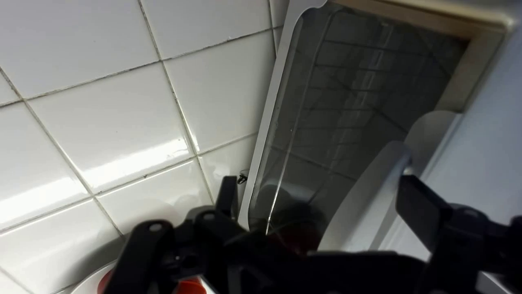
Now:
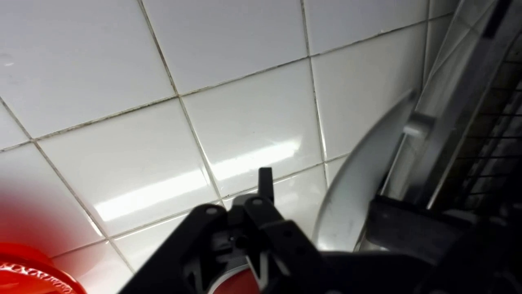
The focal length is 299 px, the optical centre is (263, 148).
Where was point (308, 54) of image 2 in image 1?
[159, 58]
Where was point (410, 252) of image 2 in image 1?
on the gripper
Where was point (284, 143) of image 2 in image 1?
[153, 141]
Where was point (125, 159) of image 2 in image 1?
out of view
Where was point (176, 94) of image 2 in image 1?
[20, 98]
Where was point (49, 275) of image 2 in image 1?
out of view
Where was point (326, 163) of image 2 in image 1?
[199, 156]
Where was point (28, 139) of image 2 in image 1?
out of view
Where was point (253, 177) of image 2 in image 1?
[126, 174]
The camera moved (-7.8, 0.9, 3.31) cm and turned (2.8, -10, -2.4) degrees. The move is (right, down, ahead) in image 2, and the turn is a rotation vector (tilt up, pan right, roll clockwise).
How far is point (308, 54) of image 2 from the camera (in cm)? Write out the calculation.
Match in image 1: (159, 58)
Lens distortion: small
With the camera's turn undone = (159, 58) rotated by (-2.8, 10, 2.4) degrees = (219, 74)
Disparity in x = 219 - 308 = -89 px
Pixels from centre = 219 - 263 = -44 px
Depth = (focal length * move right - pixels from centre * move ahead) / disparity = (299 * (-7.8) - (-44) * 3.31) / (-89) = (-2332.2 - (-145.64)) / (-89) = -2186.56 / (-89) = 24.6 cm
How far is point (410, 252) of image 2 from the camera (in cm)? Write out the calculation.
Match in image 1: it moves with the camera, so can't triangulate
Estimated depth: about 8.7 cm
